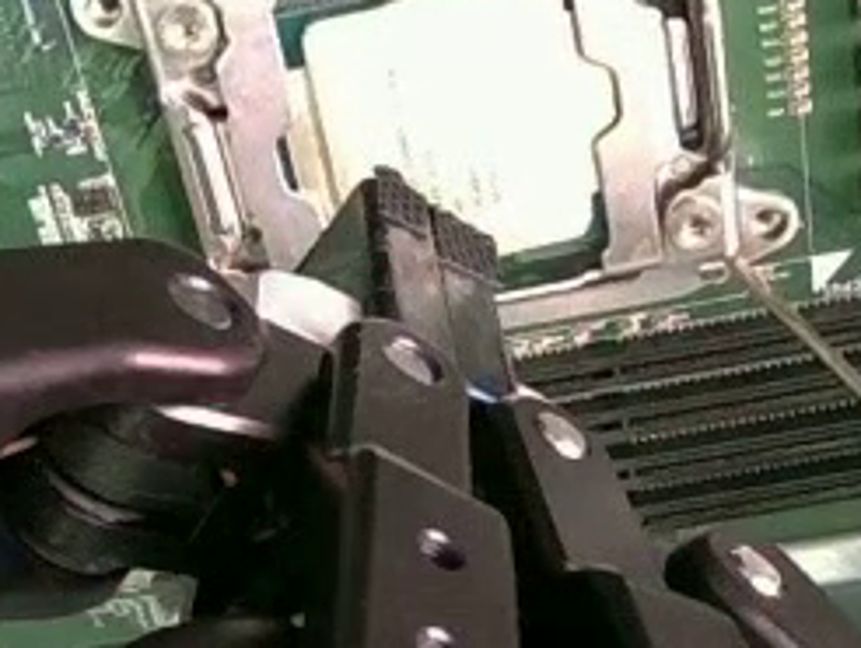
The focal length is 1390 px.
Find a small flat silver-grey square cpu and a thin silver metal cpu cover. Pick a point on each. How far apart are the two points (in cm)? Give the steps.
Small flat silver-grey square cpu: at (453, 85), depth ≈ 20.4 cm
Thin silver metal cpu cover: at (239, 134), depth ≈ 21.0 cm
Offset in the image plane ≈ 3.2 cm
Depth offset = 21.0 − 20.4 = 0.6 cm
Distance = √(offset in the image plane² + depth offset²) = √(3.2² + 0.6²) = 3.3 cm
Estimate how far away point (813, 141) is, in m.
0.213
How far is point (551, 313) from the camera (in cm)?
22.7
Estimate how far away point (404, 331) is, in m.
0.134
